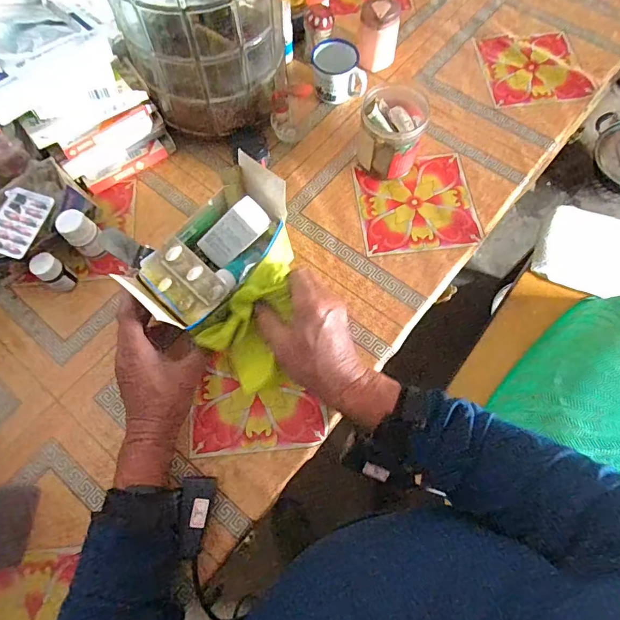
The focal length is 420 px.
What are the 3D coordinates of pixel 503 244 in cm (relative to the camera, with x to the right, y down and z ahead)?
(73.3, -24.7, 160.1)

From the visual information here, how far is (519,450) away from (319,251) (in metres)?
0.32

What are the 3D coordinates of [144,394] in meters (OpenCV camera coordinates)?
(-0.163, 0.083, 0.417)

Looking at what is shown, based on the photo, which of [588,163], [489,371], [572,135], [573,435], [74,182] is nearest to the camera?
[74,182]

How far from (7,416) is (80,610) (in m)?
0.25

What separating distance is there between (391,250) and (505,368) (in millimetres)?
631

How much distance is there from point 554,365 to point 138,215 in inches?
34.76

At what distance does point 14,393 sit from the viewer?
19.38 inches

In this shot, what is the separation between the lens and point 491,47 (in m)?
0.67

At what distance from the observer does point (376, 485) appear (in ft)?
1.40

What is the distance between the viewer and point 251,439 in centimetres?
47.1

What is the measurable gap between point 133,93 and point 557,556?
648mm

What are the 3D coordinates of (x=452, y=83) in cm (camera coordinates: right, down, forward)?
(22.0, -35.0, 65.0)

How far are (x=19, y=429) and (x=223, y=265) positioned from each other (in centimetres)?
29.6

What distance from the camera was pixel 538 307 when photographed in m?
1.02

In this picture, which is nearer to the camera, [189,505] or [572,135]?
[189,505]

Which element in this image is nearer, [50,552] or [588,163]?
[50,552]

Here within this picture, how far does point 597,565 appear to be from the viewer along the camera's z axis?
0.30m

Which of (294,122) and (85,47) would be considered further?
(294,122)

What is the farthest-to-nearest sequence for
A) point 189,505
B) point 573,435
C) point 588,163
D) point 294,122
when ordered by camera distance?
point 588,163 > point 573,435 > point 294,122 > point 189,505

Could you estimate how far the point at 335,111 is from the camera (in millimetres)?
634

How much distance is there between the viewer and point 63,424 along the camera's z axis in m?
0.48

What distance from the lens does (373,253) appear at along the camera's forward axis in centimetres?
54.8
